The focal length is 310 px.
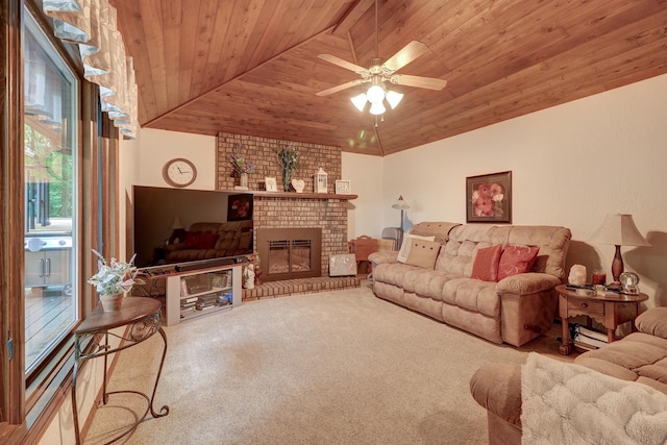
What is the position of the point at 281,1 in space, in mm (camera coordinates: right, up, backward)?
(-436, 1868, -2580)

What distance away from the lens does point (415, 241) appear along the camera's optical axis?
454 cm

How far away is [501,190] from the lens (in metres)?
4.18

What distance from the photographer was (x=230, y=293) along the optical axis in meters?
4.22

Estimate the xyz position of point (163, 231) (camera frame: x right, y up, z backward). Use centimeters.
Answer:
(-189, -10, -338)

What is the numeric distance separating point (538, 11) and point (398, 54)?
150 cm

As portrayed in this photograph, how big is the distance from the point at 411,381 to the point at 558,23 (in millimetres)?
3295

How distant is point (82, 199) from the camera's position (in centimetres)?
202

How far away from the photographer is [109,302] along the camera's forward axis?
1.69 m

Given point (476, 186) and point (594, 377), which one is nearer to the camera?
point (594, 377)

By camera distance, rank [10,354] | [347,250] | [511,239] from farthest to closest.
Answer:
[347,250] > [511,239] > [10,354]

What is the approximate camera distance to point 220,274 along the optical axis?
429 cm

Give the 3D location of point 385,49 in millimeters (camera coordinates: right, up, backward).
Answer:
(623, 2091, -3688)

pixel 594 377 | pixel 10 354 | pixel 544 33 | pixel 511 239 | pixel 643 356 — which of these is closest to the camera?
pixel 594 377

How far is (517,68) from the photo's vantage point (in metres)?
3.32

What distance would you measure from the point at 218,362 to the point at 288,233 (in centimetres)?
290

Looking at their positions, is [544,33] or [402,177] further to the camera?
[402,177]

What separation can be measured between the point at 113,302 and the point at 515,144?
4553 mm

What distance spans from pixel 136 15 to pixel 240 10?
773mm

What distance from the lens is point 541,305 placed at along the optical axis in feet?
9.75

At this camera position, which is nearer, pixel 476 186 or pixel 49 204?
pixel 49 204

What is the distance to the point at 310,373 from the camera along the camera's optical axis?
238 cm

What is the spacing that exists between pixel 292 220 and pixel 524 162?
3574 mm
